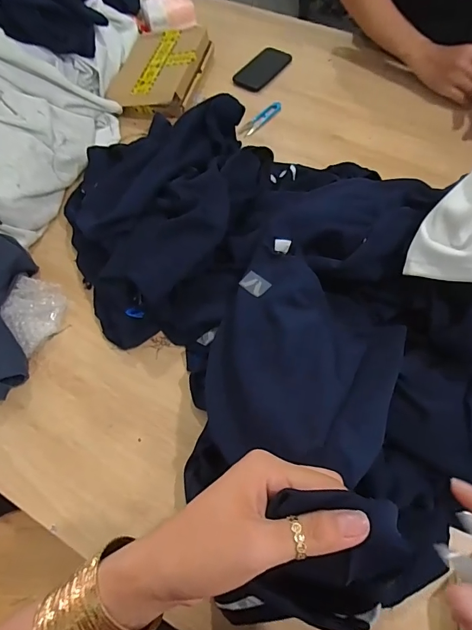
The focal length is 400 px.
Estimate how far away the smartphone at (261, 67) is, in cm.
93.9
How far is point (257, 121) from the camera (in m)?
0.856
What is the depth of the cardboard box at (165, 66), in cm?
91.2
